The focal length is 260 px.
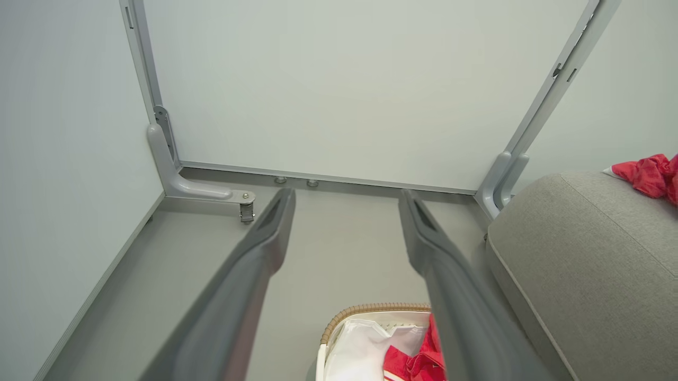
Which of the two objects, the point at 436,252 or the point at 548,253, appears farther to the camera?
the point at 548,253

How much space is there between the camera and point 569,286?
0.426 m

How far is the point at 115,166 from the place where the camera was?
438 millimetres

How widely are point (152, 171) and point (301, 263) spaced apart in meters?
0.395

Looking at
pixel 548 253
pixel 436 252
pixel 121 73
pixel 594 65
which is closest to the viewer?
pixel 436 252

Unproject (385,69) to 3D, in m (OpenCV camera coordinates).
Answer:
(0.109, -0.269, 0.612)

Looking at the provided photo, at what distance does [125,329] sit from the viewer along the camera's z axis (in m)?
0.446

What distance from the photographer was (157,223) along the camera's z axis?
25.22 inches

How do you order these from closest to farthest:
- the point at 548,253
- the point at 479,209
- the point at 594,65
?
the point at 548,253 < the point at 594,65 < the point at 479,209

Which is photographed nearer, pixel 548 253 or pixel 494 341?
pixel 494 341

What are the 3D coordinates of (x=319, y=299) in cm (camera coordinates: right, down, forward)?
(-4.4, 25.6, 55.7)

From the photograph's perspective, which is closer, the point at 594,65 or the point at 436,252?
the point at 436,252

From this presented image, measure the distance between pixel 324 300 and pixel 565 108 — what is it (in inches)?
32.71

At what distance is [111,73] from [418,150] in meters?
0.700

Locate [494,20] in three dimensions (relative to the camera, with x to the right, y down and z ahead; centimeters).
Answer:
(34.9, -36.5, 56.5)

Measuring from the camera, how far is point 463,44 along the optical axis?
591 millimetres

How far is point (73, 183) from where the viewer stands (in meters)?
0.352

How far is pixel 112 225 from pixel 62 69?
0.874 feet

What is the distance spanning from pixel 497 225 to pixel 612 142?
564 millimetres

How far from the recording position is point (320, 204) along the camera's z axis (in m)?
0.796

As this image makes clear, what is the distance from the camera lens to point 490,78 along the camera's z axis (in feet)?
2.106

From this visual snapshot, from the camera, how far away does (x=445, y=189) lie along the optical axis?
0.849 m

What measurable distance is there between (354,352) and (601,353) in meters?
0.381
